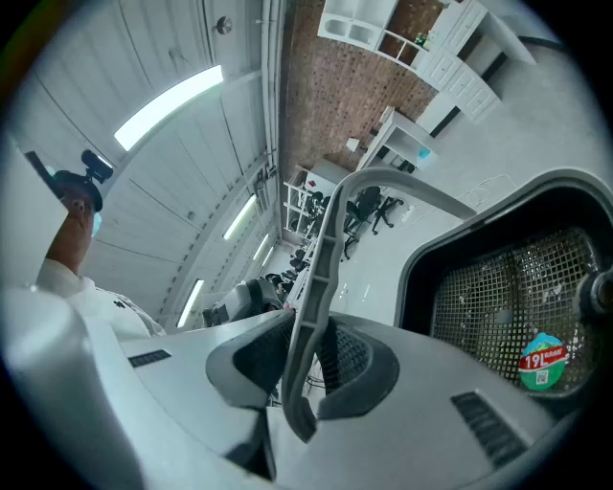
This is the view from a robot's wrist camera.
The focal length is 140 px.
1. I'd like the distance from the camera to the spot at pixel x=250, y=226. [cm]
459.2 cm.
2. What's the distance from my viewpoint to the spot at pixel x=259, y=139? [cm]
267.8 cm.
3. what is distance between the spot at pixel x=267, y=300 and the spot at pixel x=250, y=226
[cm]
481.3 cm.
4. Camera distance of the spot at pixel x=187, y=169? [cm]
154.3 cm.
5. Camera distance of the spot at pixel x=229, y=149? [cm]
211.4 cm.
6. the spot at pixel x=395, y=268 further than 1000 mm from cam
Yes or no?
Yes.
